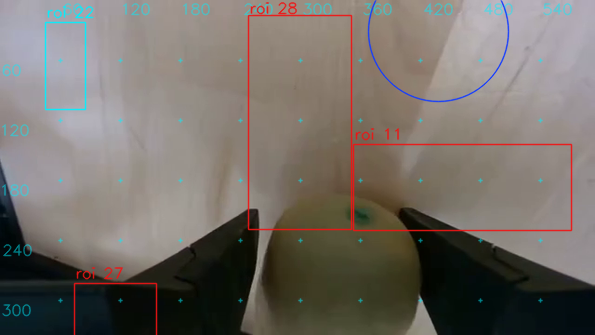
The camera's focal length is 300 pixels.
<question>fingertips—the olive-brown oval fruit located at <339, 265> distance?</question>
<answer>3.1 centimetres</answer>
